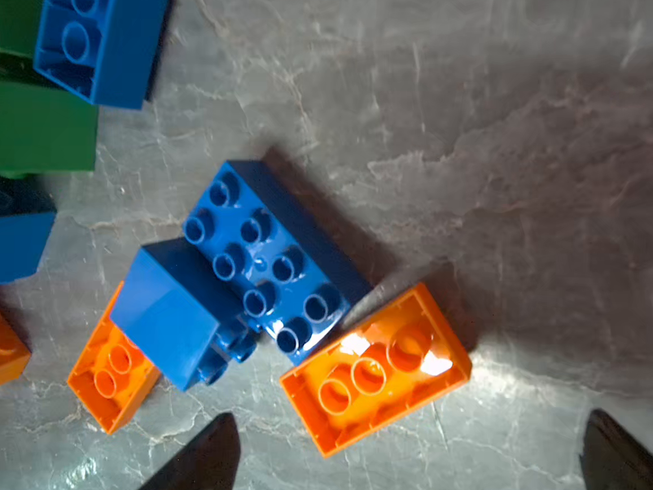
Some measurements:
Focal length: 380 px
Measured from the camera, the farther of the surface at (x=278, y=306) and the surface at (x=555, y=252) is the surface at (x=278, y=306).
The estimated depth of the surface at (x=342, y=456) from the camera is 15.9cm.
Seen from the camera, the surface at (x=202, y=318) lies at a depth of 13.6cm.
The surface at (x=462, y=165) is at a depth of 11.7cm.
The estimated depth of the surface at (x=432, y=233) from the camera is 12.5cm.
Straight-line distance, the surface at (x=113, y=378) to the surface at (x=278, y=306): 10.0cm.
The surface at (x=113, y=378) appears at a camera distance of 19.3cm.
